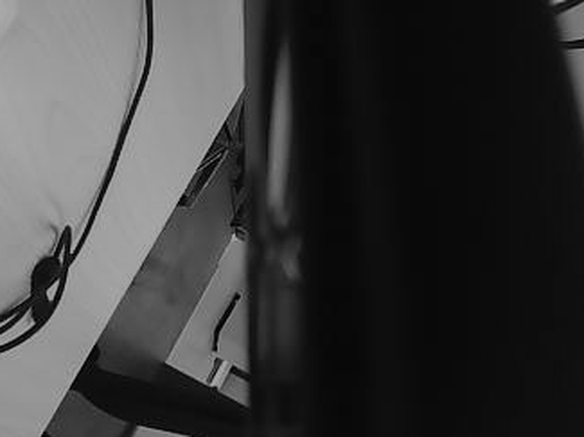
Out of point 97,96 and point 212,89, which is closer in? Point 97,96.
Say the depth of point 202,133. 653 mm.
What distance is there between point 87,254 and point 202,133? 173 mm.
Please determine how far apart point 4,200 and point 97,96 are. 82 mm.
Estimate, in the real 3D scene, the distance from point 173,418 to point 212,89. 1053 mm.
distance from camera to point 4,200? 381 mm.
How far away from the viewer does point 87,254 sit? 519 mm.
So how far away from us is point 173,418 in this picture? 1545 mm.
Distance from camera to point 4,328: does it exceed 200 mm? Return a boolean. True
